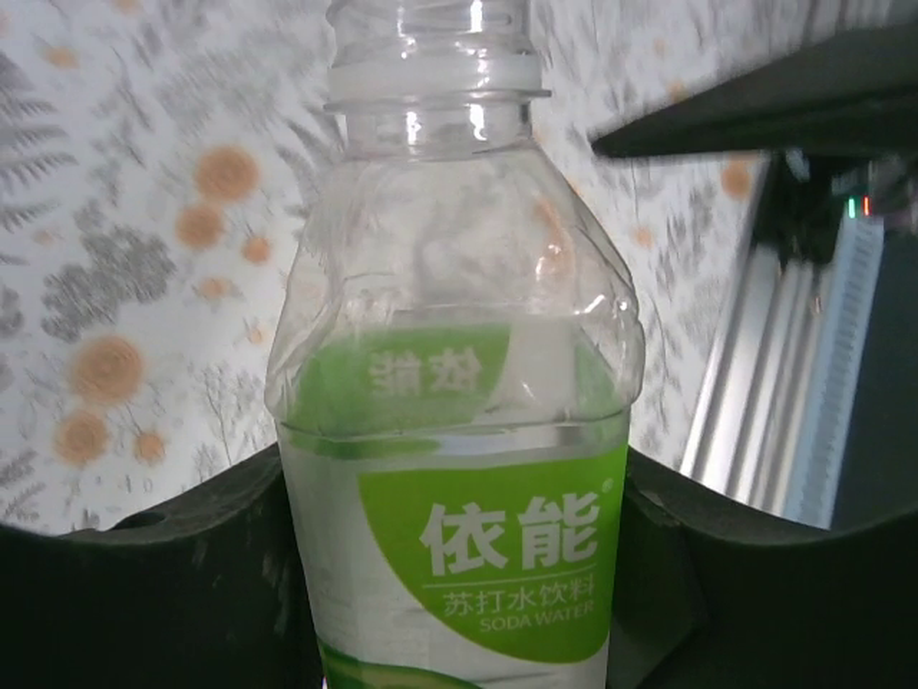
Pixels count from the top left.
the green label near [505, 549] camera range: 0.08 meters
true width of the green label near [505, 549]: 0.03 meters
